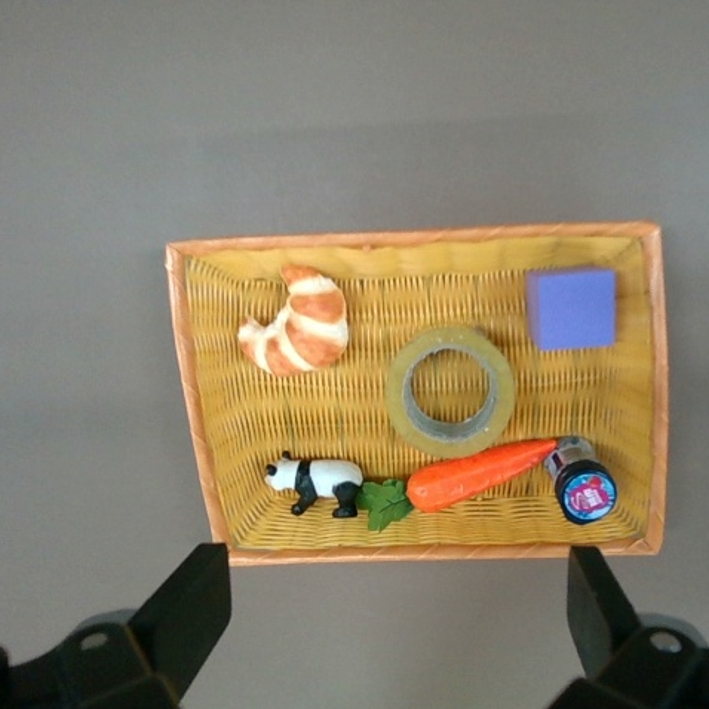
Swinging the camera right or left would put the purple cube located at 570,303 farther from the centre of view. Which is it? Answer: Left
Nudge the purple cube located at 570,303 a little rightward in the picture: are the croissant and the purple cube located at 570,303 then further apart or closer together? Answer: Further apart
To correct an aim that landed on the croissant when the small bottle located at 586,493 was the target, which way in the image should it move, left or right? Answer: Right
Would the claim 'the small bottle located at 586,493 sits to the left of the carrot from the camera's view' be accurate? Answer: No
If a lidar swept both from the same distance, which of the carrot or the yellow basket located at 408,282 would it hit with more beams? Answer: The yellow basket
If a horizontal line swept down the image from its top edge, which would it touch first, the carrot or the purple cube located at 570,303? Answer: The purple cube
